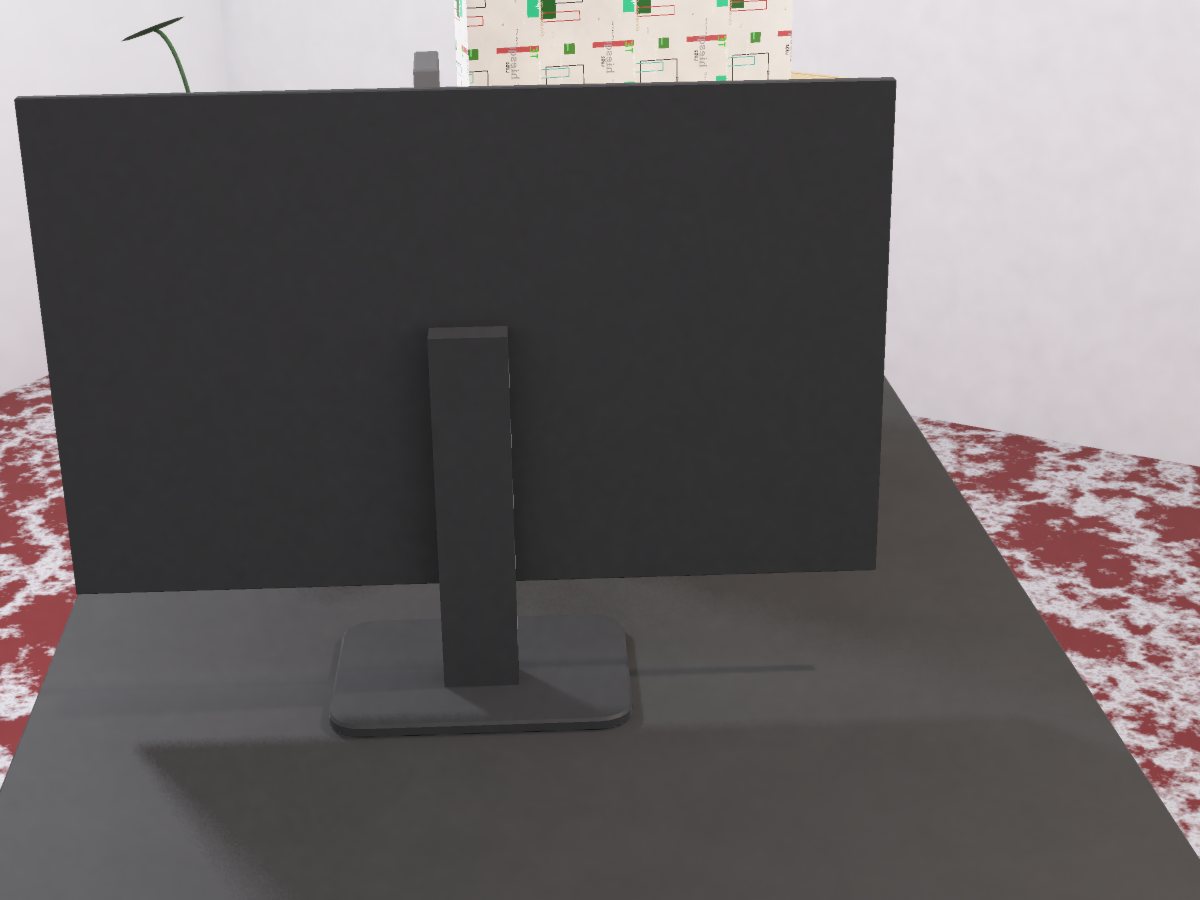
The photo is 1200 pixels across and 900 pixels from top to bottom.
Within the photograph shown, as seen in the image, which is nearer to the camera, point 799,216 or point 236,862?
point 236,862

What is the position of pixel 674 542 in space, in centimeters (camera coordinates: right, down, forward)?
(5.5, 6.8, 141.7)

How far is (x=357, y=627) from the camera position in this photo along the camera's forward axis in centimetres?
151.5

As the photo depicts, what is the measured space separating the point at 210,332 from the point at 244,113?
157 mm

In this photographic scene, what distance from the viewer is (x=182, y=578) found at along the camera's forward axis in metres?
1.411

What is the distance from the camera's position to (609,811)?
4.202 ft

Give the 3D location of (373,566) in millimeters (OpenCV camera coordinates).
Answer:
(-166, 85, 1414)

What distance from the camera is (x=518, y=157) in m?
1.307

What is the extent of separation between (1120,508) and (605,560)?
9.286 ft

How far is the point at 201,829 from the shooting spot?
1.267 m

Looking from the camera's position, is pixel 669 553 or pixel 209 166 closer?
pixel 209 166

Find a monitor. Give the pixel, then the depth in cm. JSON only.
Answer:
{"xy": [465, 357], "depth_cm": 132.9}

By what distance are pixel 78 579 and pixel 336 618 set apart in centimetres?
22.6

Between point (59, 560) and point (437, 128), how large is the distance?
2781 millimetres

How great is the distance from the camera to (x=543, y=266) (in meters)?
1.335

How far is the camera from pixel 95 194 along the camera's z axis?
51.33 inches

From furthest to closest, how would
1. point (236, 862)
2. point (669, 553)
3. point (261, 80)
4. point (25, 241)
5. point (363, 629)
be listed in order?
point (261, 80)
point (25, 241)
point (363, 629)
point (669, 553)
point (236, 862)

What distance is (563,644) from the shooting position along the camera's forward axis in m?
1.484
